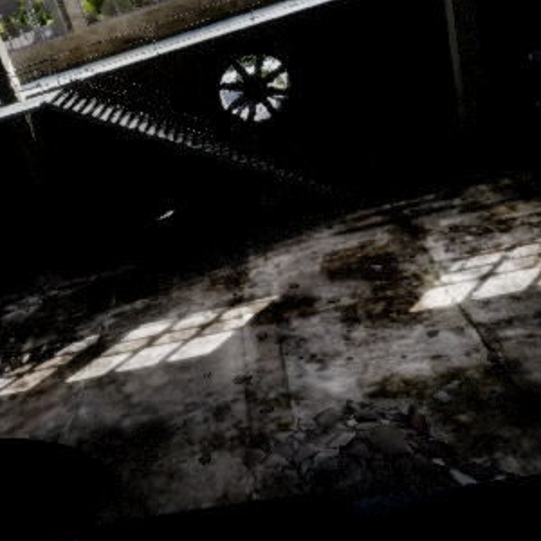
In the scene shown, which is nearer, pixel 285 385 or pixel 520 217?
pixel 285 385

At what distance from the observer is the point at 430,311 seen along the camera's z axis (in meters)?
9.45

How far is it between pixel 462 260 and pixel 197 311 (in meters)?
4.57

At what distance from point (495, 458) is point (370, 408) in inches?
56.0

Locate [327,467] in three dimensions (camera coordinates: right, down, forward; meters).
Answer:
(0.56, 2.13, 6.92)

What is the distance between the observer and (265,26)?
1259 cm

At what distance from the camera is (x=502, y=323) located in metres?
8.91

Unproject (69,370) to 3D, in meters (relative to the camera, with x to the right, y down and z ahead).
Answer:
(-3.56, 1.77, 10.01)

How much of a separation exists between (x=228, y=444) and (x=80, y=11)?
11.8m

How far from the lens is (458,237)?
11.0 meters

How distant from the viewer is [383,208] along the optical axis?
12.5 m

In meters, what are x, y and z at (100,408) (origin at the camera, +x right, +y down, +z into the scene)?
(-2.69, 2.15, 9.02)

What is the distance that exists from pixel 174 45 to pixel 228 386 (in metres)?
8.33

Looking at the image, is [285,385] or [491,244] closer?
[285,385]

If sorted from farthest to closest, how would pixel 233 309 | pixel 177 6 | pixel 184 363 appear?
pixel 177 6
pixel 233 309
pixel 184 363

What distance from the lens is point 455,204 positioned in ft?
39.4

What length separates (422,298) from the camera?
384 inches

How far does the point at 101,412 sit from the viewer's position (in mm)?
8939

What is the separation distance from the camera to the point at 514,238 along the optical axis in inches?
417

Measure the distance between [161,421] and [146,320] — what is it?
2729 millimetres

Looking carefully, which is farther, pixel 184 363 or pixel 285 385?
pixel 184 363

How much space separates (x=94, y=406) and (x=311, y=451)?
365 cm

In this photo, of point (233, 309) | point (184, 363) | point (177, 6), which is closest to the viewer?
point (184, 363)
